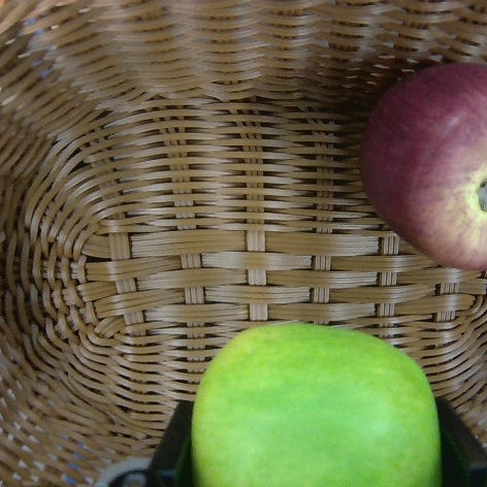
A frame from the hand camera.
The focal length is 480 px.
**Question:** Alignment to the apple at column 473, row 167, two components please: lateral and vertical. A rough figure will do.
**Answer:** 2 inches to the right, 3 inches up

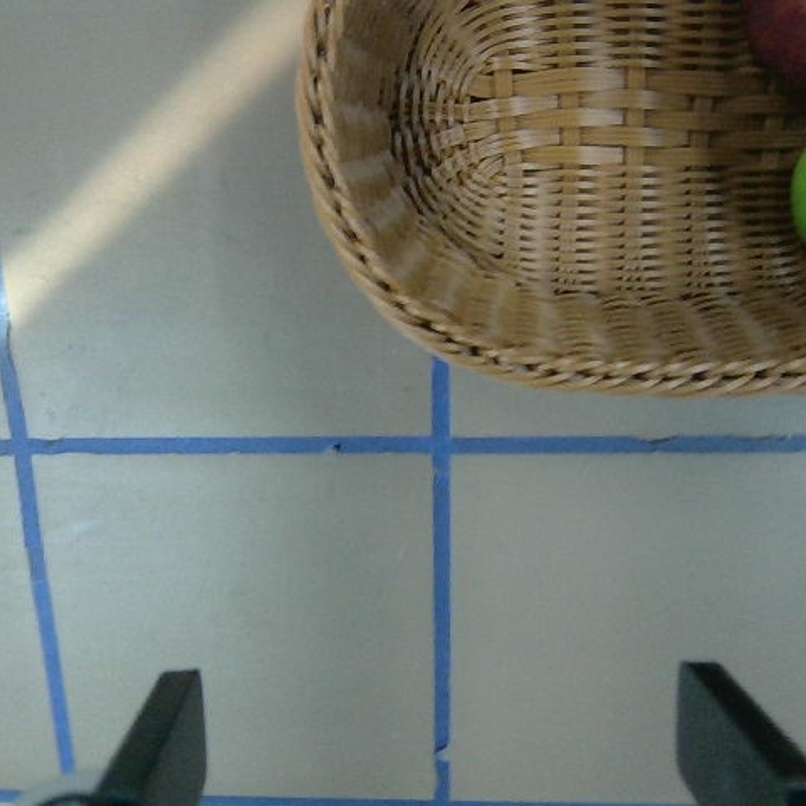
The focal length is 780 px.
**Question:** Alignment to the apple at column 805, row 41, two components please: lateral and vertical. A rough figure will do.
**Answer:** 6 inches to the right, 7 inches up

